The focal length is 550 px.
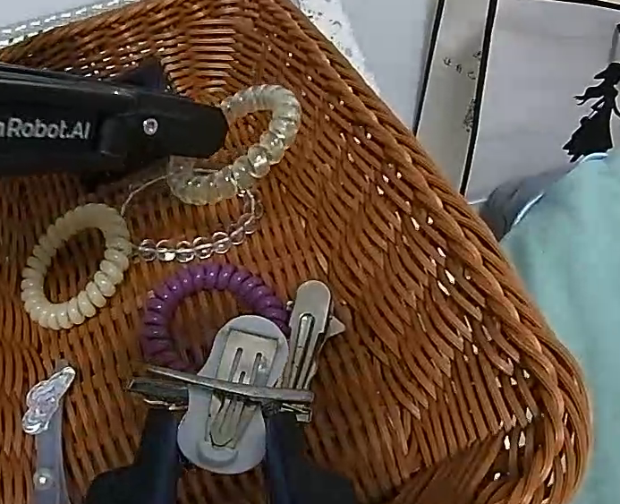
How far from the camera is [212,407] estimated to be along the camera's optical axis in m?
0.118

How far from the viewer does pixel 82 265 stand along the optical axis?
0.217 meters

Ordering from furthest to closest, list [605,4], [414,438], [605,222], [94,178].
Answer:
[605,4] > [94,178] > [605,222] > [414,438]

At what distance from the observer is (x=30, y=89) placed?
0.094 metres

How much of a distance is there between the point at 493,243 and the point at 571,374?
48mm

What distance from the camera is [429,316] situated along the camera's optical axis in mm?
181

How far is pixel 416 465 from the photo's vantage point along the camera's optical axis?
0.176m

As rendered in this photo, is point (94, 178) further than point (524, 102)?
No

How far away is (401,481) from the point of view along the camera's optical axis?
0.567ft

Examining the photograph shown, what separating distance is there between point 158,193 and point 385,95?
0.338 metres

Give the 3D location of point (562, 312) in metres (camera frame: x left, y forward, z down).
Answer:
(-0.103, 0.206, 0.023)

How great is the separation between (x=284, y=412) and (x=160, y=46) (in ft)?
0.758

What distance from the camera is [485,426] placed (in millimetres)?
156

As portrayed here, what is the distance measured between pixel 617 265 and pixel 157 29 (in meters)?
0.251

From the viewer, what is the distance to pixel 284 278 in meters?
0.217

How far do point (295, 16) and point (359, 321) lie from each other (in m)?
0.149

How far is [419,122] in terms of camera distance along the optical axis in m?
0.534

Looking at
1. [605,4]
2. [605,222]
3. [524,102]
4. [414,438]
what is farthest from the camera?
[524,102]

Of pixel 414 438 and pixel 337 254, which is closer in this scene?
pixel 414 438

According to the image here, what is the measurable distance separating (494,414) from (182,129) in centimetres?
12.6

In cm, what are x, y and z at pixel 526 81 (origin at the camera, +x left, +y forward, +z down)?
(-16.9, 38.7, -13.0)

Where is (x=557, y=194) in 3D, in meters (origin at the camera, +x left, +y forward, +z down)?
(-0.111, 0.227, -0.026)

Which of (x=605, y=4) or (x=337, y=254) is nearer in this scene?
(x=337, y=254)
